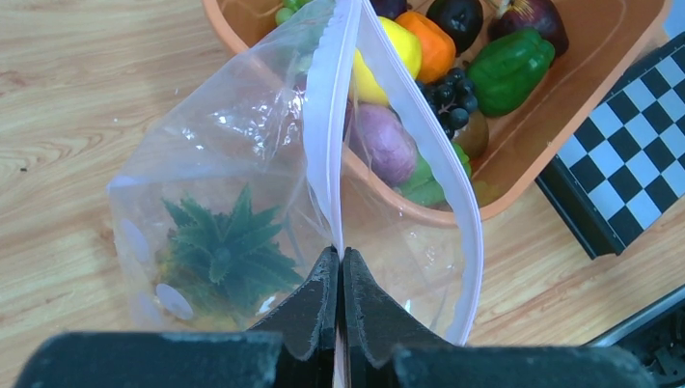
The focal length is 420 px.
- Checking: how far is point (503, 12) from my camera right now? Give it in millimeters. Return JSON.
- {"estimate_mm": 468}
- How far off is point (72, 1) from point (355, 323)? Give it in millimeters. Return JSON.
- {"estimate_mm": 494}
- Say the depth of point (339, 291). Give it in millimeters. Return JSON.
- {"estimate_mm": 115}
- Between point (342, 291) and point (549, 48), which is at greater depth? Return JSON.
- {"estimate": "point (549, 48)"}
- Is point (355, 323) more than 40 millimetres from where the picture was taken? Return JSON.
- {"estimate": true}
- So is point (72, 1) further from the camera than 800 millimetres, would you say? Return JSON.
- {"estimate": false}
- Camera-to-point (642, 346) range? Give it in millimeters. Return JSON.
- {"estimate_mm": 454}
